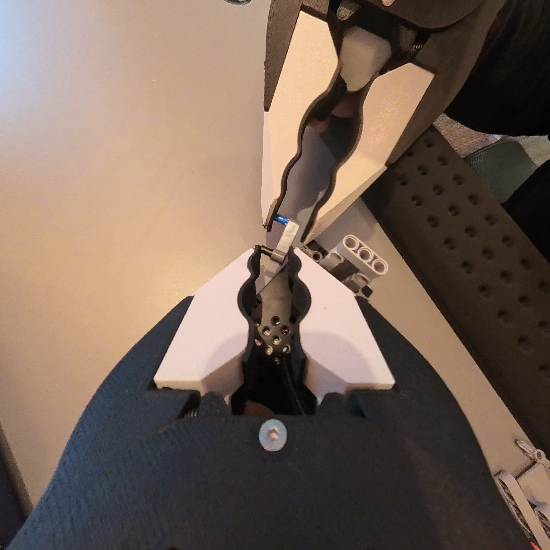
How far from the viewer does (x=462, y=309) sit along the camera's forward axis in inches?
6.85

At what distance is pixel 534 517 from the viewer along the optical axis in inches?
5.76

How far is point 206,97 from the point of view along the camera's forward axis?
0.216m

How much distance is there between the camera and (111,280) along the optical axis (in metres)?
0.162

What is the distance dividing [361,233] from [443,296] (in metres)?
0.079

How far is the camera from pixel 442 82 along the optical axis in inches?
4.16

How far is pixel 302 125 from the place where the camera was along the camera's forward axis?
121 mm

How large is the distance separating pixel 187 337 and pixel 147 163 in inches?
6.96

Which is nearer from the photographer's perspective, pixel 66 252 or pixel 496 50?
pixel 66 252

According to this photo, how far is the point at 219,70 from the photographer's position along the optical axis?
0.744 ft

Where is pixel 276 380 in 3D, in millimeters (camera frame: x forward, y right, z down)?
(157, 1, 72)

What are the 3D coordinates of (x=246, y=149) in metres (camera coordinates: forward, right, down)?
(0.206, -0.026, -0.112)

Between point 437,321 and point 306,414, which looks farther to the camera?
point 437,321

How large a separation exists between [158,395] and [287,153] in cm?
12.4

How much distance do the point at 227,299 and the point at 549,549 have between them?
9.94 inches

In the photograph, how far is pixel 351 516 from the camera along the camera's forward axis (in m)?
0.039

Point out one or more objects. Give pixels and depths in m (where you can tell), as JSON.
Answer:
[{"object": "short black pin", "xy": [263, 249]}, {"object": "black perforated plastic block", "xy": [275, 336], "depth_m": 0.164}]

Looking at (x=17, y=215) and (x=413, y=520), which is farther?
(x=17, y=215)
